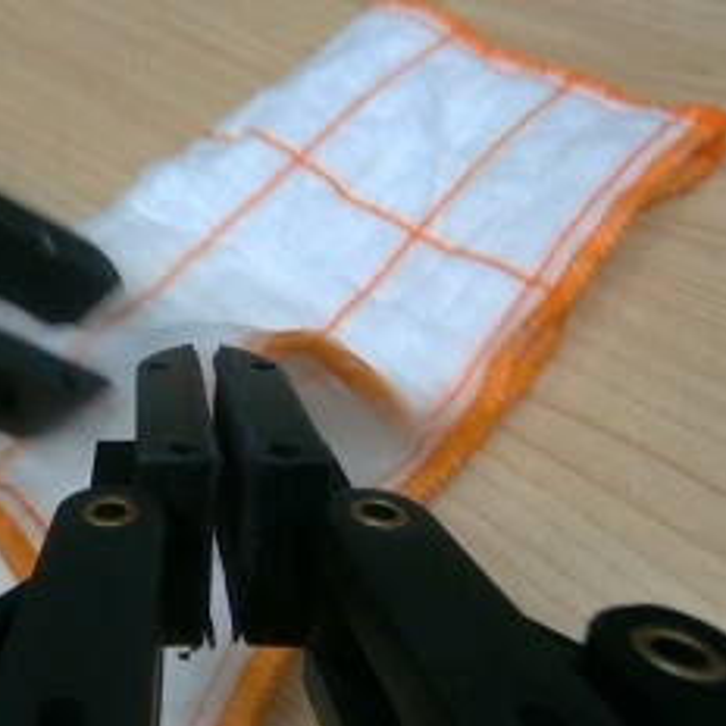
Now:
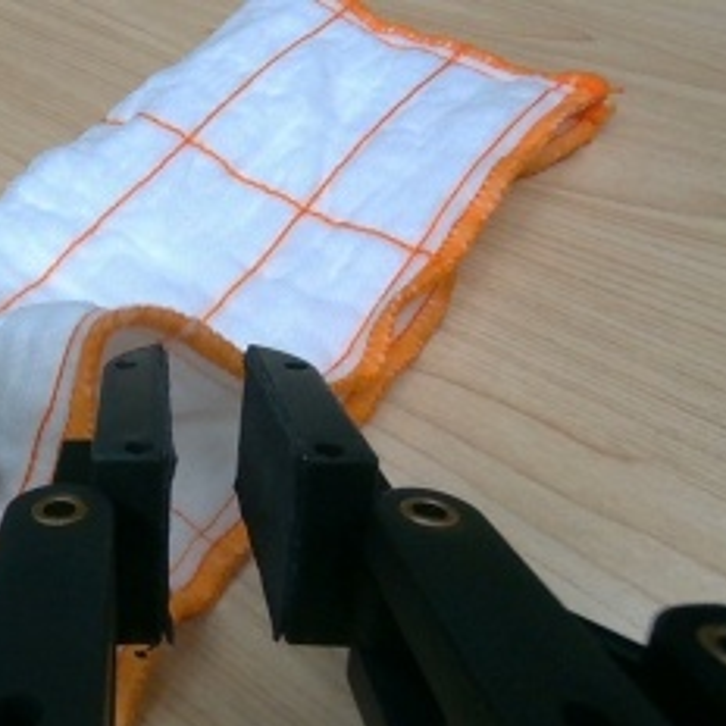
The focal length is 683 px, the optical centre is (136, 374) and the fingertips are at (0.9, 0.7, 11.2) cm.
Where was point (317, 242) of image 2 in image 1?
[430, 268]
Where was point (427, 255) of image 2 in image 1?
[544, 287]
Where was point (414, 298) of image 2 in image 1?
[530, 329]
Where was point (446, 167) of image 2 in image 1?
[564, 198]
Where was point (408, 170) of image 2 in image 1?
[523, 200]
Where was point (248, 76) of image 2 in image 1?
[357, 97]
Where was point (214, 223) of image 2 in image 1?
[326, 244]
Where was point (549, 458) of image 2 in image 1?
[668, 496]
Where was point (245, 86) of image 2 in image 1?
[355, 107]
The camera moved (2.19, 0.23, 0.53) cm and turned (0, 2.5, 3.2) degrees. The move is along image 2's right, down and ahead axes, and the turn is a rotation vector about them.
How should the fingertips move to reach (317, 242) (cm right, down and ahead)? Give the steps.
In image 1: (430, 268)
Lens distortion: small
Without the rotation = (430, 268) rotated by (0, -2.5, -3.2) degrees = (389, 255)
Shift in x = 389 - 317 = 72 px
Pixels from centre = 389 - 136 = 253 px
Depth = (focal length × move right - pixels from centre × move ahead) / shift = (683 × 2.19 - 253 × 0.53) / 72 = (1495.77 - 134.09) / 72 = 1361.68 / 72 = 18.9 cm
Right of the camera = (x - centre x) × depth / focal length = (317 - 136) × 18.9 / 683 = 5.0 cm
Down from the camera = (y - centre y) × depth / focal length = (242 - 374) × 18.9 / 683 = -3.7 cm
Offset = (right, down, depth) - fingertips = (5.0, -3.7, 18.9) - (0.9, 0.7, 11.2) = (4.1, -4.4, 7.7) cm
Would closing now pinch that exact spot? no
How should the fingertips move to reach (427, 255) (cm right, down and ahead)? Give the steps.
In image 1: (544, 287)
Lens distortion: small
Without the rotation = (544, 287) rotated by (0, -2.5, -3.2) degrees = (499, 268)
Shift in x = 499 - 427 = 72 px
Pixels from centre = 499 - 136 = 363 px
Depth = (focal length × move right - pixels from centre × move ahead) / shift = (683 × 2.19 - 363 × 0.53) / 72 = (1495.77 - 192.39) / 72 = 1303.38 / 72 = 18.1 cm
Right of the camera = (x - centre x) × depth / focal length = (427 - 136) × 18.1 / 683 = 7.7 cm
Down from the camera = (y - centre y) × depth / focal length = (255 - 374) × 18.1 / 683 = -3.2 cm
Offset = (right, down, depth) - fingertips = (7.7, -3.2, 18.1) - (0.9, 0.7, 11.2) = (6.8, -3.9, 6.9) cm
Would closing now pinch that exact spot? no
